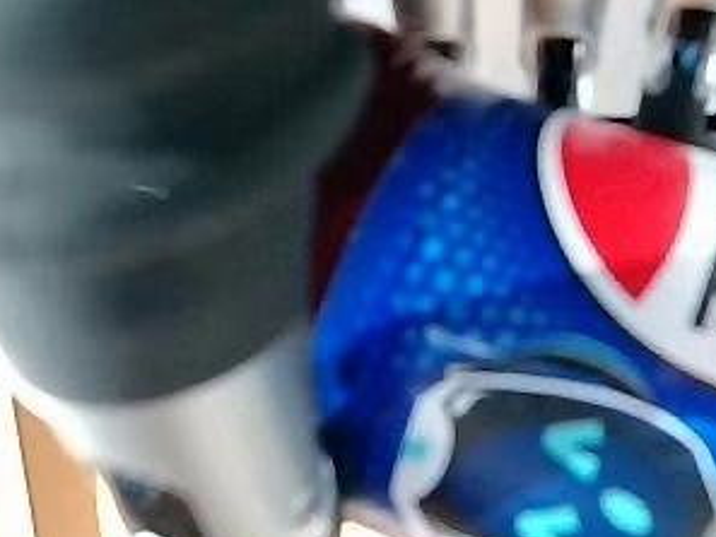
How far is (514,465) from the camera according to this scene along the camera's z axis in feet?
0.304

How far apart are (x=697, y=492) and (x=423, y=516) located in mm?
35

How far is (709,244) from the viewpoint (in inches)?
3.65

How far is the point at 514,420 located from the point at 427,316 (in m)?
0.017

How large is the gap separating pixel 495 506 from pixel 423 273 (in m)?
0.031

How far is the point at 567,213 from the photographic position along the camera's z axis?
0.098 metres

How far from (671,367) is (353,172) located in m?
0.049

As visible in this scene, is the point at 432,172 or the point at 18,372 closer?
the point at 18,372

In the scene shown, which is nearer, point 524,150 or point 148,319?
point 148,319

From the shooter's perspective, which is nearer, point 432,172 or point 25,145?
point 25,145

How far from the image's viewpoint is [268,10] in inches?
2.18

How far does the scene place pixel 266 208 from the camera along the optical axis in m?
0.064

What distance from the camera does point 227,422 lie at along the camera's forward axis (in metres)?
0.077

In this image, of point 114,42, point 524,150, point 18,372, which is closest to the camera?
point 114,42

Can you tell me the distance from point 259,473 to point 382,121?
2.02 inches

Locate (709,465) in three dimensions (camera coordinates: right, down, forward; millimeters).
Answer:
(42, 24, 87)

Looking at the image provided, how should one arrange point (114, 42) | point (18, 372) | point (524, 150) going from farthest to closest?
point (524, 150)
point (18, 372)
point (114, 42)

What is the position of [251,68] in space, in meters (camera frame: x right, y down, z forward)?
(-0.008, -0.014, 0.057)

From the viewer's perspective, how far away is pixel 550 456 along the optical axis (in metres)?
0.091

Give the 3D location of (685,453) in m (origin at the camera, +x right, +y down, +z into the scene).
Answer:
(0.040, 0.022, 0.088)

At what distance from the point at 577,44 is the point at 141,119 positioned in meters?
0.113

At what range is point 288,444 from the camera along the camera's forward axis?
0.084 m

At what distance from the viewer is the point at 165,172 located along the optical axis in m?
0.058
